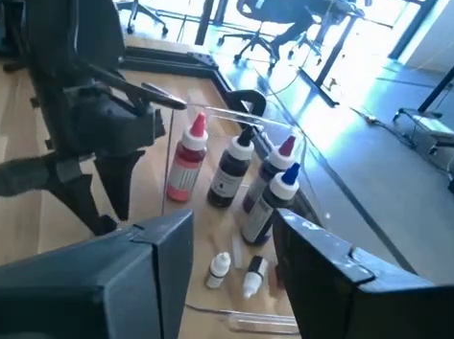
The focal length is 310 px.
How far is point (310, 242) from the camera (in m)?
0.076
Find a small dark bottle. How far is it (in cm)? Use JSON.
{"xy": [235, 161], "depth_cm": 36.4}
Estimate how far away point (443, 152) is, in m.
2.751
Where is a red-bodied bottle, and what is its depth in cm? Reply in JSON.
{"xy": [190, 150], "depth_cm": 35.6}
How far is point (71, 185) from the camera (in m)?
0.268
